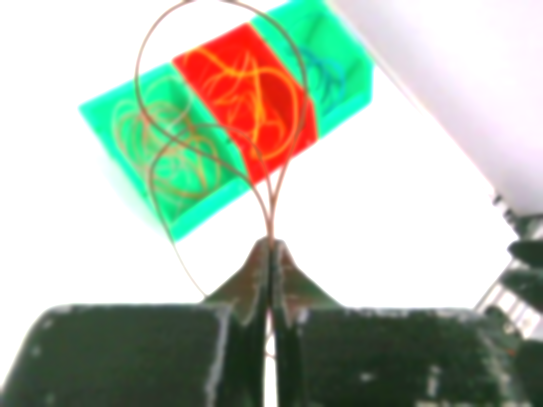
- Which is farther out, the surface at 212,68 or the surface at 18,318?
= surface at 212,68
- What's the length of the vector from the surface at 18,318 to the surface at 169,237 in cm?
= 18.5
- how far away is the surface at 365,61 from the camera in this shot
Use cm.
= 47.2
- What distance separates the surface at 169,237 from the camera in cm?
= 42.9
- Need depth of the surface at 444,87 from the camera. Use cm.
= 58.6
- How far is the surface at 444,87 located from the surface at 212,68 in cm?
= 41.2
